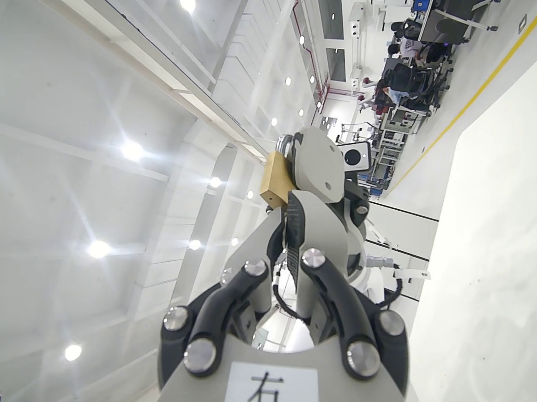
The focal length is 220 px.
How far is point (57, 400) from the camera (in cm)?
277.0
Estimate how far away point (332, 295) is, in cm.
7.9
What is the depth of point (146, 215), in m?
3.570
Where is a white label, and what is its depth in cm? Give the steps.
Pixel: (260, 392)
Edges: (226, 389), (318, 397)
Apparent span = √((318 - 226)² + (397 - 389)²) = 92 px
Actual span ≈ 2.4 cm
Distance = focal length × actual span / apparent span = 220 × 2.4 / 92 = 5.7 cm
